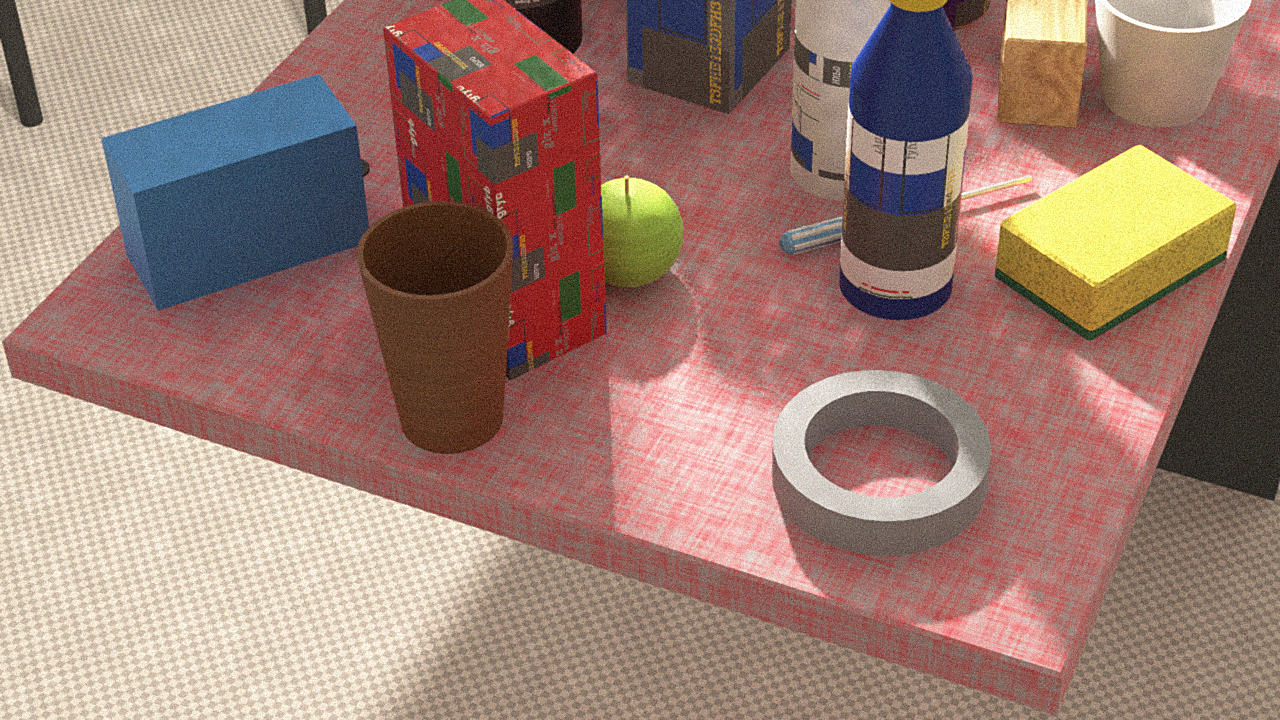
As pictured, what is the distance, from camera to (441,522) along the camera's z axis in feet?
7.487

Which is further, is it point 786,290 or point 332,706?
point 332,706

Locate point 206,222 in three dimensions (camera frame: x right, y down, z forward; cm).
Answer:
(-23.3, -7.4, 120.4)

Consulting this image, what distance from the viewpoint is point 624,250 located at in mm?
1196

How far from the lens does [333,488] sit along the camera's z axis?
2322 mm

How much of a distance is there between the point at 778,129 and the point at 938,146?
0.219m

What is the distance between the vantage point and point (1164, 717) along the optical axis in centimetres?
207.8

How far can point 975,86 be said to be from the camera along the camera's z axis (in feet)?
4.495

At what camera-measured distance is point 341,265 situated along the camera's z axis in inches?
49.27

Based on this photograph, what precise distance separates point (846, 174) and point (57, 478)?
54.53 inches

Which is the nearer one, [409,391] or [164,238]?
[409,391]

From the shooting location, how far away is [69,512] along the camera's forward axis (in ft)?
7.553

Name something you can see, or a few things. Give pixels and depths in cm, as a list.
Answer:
- cup [444,332]: 107.1 cm
- box [508,158]: 108.6 cm

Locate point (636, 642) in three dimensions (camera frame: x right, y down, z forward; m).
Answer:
(-0.003, 0.272, 2.157)

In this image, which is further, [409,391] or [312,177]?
[312,177]

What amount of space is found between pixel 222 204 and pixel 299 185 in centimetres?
4.4

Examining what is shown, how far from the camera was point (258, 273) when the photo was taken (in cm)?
124.2

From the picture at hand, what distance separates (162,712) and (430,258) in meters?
1.105
